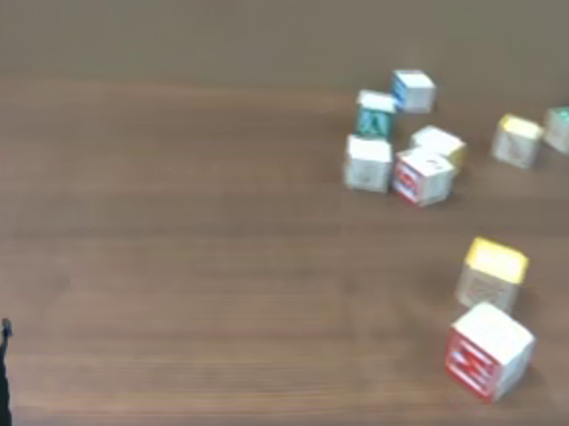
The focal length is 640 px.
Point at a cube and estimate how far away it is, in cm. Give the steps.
Location: (491, 342)
Edges: (462, 384), (511, 318)
Apparent size = √((511 − 462)² + (384 − 318)²) = 82 px
True size ≈ 4.2 cm
Depth = focal length × true size ÷ apparent size = 640 × 4.2 ÷ 82 = 32.8 cm
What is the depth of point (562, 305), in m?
0.394
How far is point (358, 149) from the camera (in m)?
0.482
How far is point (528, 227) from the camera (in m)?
0.467
